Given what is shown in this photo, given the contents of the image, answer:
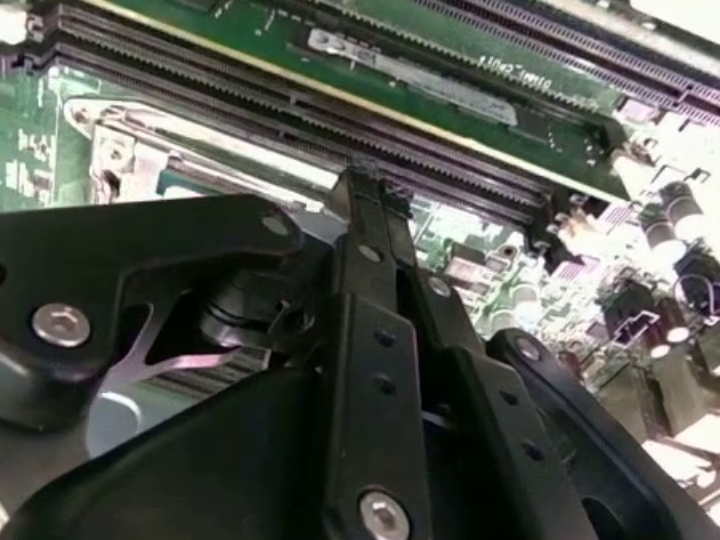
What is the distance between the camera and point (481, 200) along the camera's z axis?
16.9 cm

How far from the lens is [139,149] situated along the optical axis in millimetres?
166

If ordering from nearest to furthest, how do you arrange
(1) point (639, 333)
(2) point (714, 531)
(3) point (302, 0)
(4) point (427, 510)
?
(4) point (427, 510) → (2) point (714, 531) → (3) point (302, 0) → (1) point (639, 333)

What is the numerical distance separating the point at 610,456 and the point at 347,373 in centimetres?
4.9

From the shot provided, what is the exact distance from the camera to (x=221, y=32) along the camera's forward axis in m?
0.12

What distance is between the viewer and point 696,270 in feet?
0.58

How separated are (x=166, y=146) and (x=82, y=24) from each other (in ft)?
0.12

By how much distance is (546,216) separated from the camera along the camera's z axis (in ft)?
0.54

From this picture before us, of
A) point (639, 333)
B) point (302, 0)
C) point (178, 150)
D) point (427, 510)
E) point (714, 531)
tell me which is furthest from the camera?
point (639, 333)

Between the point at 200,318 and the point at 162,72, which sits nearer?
the point at 200,318

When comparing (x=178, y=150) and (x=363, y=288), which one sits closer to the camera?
(x=363, y=288)

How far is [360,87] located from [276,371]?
64 mm

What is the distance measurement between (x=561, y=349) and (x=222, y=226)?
14.3 cm

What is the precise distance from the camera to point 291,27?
0.13 metres

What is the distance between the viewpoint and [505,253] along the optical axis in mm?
187

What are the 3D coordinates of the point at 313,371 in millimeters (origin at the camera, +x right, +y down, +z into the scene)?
(-7, 14, 89)

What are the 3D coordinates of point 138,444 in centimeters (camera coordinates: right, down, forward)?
(-2.3, 1.8, 6.6)

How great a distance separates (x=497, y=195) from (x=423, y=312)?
6.8 cm

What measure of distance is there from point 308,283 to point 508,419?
0.04m

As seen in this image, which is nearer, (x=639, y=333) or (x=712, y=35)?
(x=712, y=35)

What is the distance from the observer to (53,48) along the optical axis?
5.78 inches

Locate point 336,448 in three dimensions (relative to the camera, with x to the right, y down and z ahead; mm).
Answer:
(-3, 19, 68)

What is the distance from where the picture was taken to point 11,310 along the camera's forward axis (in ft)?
0.22
